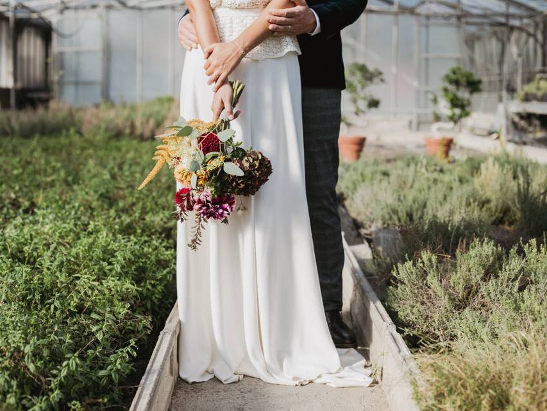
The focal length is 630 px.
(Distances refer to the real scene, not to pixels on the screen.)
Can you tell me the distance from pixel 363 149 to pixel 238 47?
363 inches

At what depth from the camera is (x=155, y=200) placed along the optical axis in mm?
4362

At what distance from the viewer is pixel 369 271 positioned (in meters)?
3.41

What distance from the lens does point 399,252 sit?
3183mm

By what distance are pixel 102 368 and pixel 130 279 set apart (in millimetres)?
530

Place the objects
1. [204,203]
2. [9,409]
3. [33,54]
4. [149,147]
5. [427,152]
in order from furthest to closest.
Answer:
[33,54] → [427,152] → [149,147] → [204,203] → [9,409]

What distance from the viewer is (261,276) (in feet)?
7.83

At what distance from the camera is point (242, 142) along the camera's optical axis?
2249 mm

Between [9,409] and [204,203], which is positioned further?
[204,203]

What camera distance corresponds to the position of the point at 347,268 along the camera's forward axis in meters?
3.40

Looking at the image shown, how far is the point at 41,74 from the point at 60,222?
16853 millimetres

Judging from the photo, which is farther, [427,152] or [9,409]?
[427,152]

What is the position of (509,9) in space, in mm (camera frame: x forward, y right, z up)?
(15892, 5981, 4965)

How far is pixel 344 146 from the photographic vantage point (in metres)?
8.57

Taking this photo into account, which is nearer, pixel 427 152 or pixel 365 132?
pixel 427 152

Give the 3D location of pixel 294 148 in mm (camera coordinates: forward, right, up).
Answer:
(2378, 80, 215)

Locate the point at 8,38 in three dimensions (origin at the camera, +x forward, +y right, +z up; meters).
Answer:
(17.01, -7.16, 4.50)

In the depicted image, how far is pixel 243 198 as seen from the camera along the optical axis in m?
2.38

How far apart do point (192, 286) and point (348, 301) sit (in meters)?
1.14

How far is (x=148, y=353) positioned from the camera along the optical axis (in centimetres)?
259

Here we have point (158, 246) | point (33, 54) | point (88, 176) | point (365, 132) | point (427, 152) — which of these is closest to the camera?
point (158, 246)

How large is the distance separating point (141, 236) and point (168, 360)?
1524 mm

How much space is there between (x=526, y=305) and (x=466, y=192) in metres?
2.52
